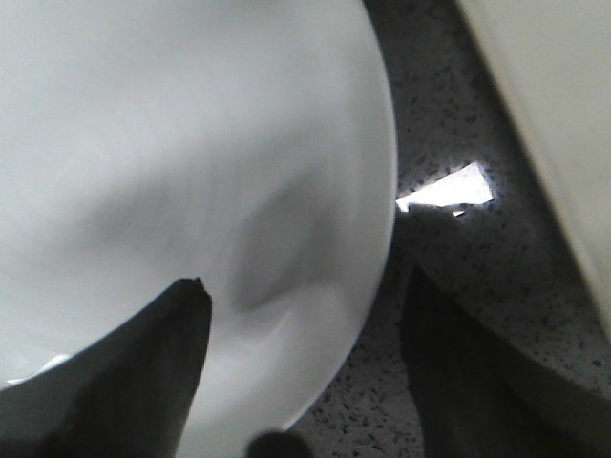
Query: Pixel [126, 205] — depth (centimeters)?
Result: 13.7 centimetres from the camera.
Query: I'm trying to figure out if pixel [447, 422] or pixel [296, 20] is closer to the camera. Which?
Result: Pixel [447, 422] is nearer the lens.
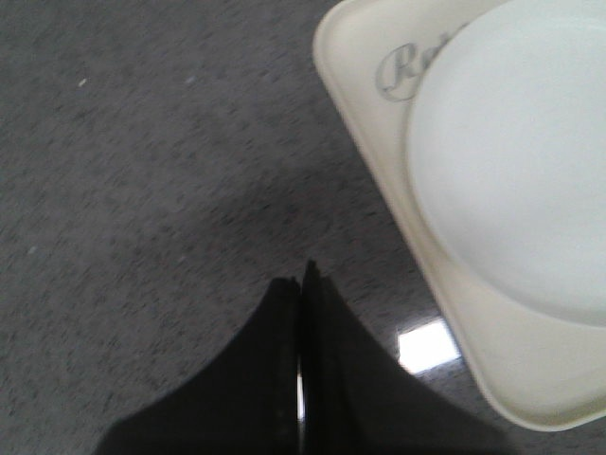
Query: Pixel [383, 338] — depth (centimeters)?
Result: 27.2 centimetres from the camera.
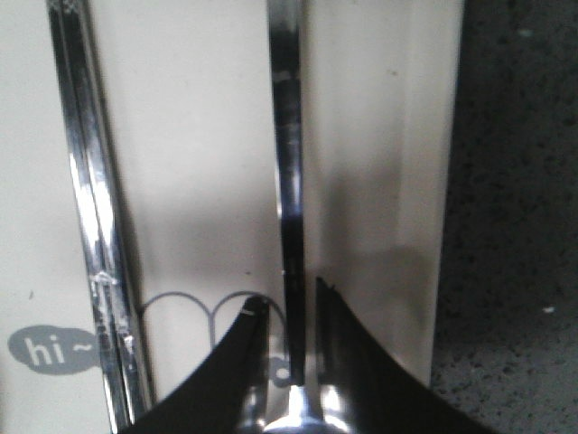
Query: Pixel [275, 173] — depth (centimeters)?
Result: 12.1 centimetres from the camera.
